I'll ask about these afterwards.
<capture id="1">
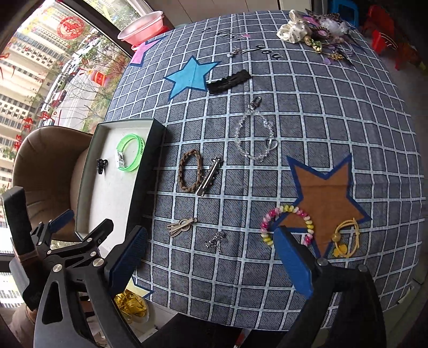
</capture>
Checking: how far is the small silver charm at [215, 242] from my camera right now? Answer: Maybe 0.23 metres.
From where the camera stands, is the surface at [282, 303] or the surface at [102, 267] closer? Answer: The nearer one is the surface at [102, 267].
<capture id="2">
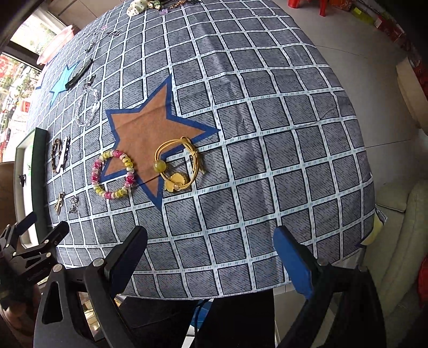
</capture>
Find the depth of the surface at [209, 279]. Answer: Looks like 0.17 metres.
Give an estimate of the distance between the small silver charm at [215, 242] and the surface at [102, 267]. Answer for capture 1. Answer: 0.18 metres
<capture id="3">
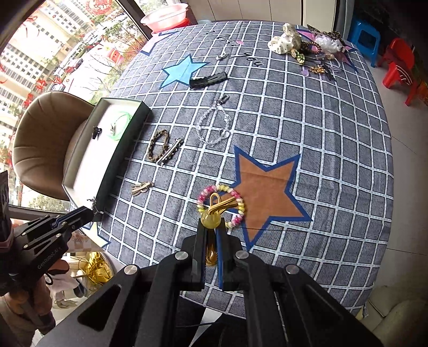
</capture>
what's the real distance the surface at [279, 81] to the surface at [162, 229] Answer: Just about 0.36 metres.
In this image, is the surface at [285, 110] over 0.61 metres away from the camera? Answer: No
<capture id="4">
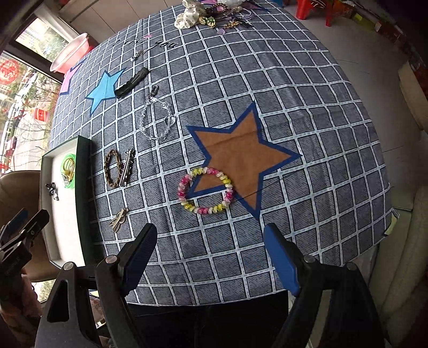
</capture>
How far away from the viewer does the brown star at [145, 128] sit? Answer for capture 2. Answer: Its depth is about 0.18 metres.
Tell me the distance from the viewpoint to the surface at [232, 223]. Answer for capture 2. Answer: Looks like 0.17 metres.
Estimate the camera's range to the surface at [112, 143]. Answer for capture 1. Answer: Approximately 0.34 metres.
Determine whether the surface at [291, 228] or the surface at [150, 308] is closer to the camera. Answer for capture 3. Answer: the surface at [150, 308]
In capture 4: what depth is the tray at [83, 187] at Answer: Close to 0.25 metres.
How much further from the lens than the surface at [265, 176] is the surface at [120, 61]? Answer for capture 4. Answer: Roughly 0.07 metres.
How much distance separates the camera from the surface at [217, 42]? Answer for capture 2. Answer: It's roughly 0.17 metres from the lens.
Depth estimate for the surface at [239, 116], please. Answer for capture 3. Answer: The surface at [239, 116] sits about 0.27 metres away.
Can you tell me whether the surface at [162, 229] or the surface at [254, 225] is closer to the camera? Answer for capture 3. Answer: The surface at [254, 225] is closer to the camera.
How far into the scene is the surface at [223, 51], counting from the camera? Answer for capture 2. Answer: About 0.17 metres.
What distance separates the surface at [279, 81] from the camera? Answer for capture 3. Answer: Its depth is about 0.26 metres.
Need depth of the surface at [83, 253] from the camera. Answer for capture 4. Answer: Maybe 0.22 metres.
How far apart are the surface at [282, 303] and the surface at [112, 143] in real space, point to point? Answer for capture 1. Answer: It's about 0.47 metres.
